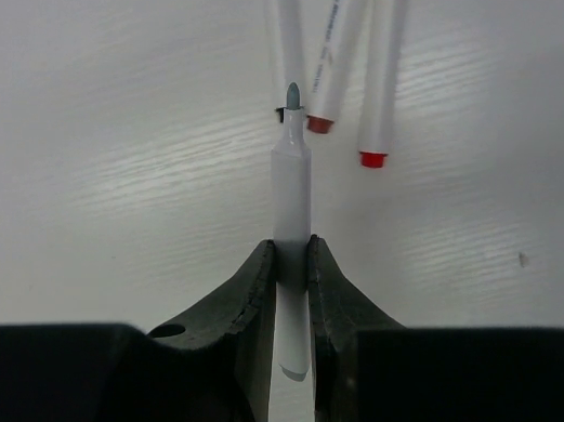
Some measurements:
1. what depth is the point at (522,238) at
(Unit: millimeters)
189 millimeters
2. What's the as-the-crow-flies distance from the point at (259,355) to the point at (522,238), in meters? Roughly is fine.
0.15 meters
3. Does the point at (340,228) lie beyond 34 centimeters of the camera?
no
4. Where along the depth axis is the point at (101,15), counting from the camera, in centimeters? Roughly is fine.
20 centimeters
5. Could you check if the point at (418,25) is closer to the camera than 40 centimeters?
yes
